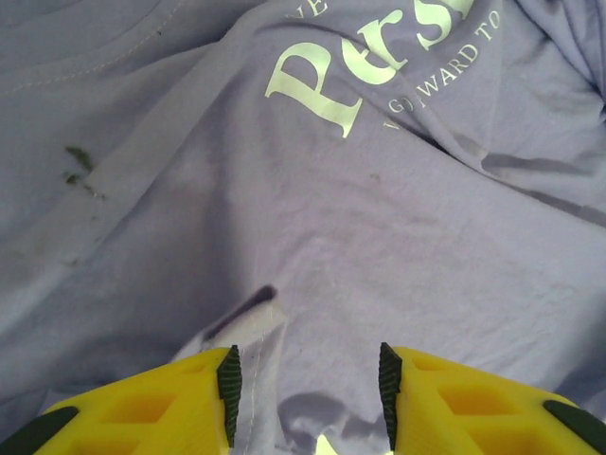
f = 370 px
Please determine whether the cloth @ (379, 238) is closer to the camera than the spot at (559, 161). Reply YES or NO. YES
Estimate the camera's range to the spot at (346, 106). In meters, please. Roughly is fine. 0.19 meters from the camera.
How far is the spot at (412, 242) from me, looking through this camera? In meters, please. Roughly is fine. Looks like 0.21 meters.
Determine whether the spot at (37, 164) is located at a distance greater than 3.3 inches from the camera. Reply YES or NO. YES
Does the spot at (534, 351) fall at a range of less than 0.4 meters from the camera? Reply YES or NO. YES
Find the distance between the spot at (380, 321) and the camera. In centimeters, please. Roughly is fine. Its depth is about 21 centimeters.
